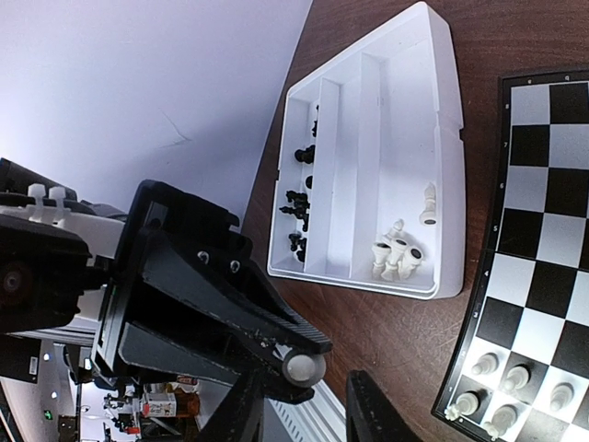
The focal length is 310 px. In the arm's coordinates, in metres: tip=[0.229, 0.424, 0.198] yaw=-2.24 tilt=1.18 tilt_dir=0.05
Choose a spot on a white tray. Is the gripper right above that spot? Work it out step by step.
White tray: at (387, 142)
Spot straight below the gripper: (316, 384)
Gap right in the picture ≈ -0.093 m, after correcting for the viewing angle (in raw pixels, the point is right of the landing spot)
Gap up in the picture ≈ 0.207 m
Picture right, in the arm's axes = (cos(yaw), sin(yaw)) = (cos(-2.24), sin(-2.24)) = (-0.620, -0.784)
Picture up, in the arm's axes = (-sin(yaw), cos(yaw)) = (0.784, -0.620)
Move = gap right × picture right + gap up × picture up = -0.093 × (-0.620, -0.784) + 0.207 × (0.784, -0.620) = (0.220, -0.055) m
New position = tip + move = (0.229, 0.424) + (0.220, -0.055) = (0.449, 0.369) m
Length of the move = √(0.220² + (-0.055)²) = 0.227 m
Lined up (within 0.02 m)? 0.227 ≥ 0.02, so no
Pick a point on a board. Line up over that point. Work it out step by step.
Board: at (526, 318)
Spot straight below the gripper: (316, 384)
Gap right in the picture ≈ 0.018 m
Gap up in the picture ≈ 0.011 m
Picture right, in the arm's axes = (cos(yaw), sin(yaw)) = (cos(-2.24), sin(-2.24)) = (-0.620, -0.784)
Picture up, in the arm's axes = (-sin(yaw), cos(yaw)) = (0.784, -0.620)
Move = gap right × picture right + gap up × picture up = 0.018 × (-0.620, -0.784) + 0.011 × (0.784, -0.620) = (-0.003, -0.021) m
New position = tip + move = (0.229, 0.424) + (-0.003, -0.021) = (0.226, 0.403) m
Length of the move = √((-0.003)² + (-0.021)²) = 0.021 m
Lined up before the move (within 0.02 m)? 0.021 ≥ 0.02, so no
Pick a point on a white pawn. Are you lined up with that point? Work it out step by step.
White pawn: at (467, 404)
Spot straight below the gripper: (316, 384)
Gap right in the picture ≈ -0.029 m, after correcting for the viewing angle (in raw pixels, the point is right of the landing spot)
Gap up in the picture ≈ -0.047 m
Picture right, in the arm's axes = (cos(yaw), sin(yaw)) = (cos(-2.24), sin(-2.24)) = (-0.620, -0.784)
Picture up, in the arm's axes = (-sin(yaw), cos(yaw)) = (0.784, -0.620)
Move = gap right × picture right + gap up × picture up = -0.029 × (-0.620, -0.784) + (-0.047) × (0.784, -0.620) = (-0.019, 0.052) m
New position = tip + move = (0.229, 0.424) + (-0.019, 0.052) = (0.210, 0.476) m
Length of the move = √((-0.019)² + 0.052²) = 0.055 m
Lined up (within 0.02 m)? 0.055 ≥ 0.02, so no
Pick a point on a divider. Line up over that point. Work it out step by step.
Divider: at (324, 166)
Spot straight below the gripper: (316, 384)
Gap right in the picture ≈ -0.185 m, after correcting for the viewing angle (in raw pixels, the point is right of the landing spot)
Gap up in the picture ≈ 0.217 m
Picture right, in the arm's axes = (cos(yaw), sin(yaw)) = (cos(-2.24), sin(-2.24)) = (-0.620, -0.784)
Picture up, in the arm's axes = (-sin(yaw), cos(yaw)) = (0.784, -0.620)
Move = gap right × picture right + gap up × picture up = -0.185 × (-0.620, -0.784) + 0.217 × (0.784, -0.620) = (0.285, 0.011) m
New position = tip + move = (0.229, 0.424) + (0.285, 0.011) = (0.514, 0.435) m
Length of the move = √(0.285² + 0.011²) = 0.285 m
Lined up before the move (within 0.02 m)? 0.285 ≥ 0.02, so no
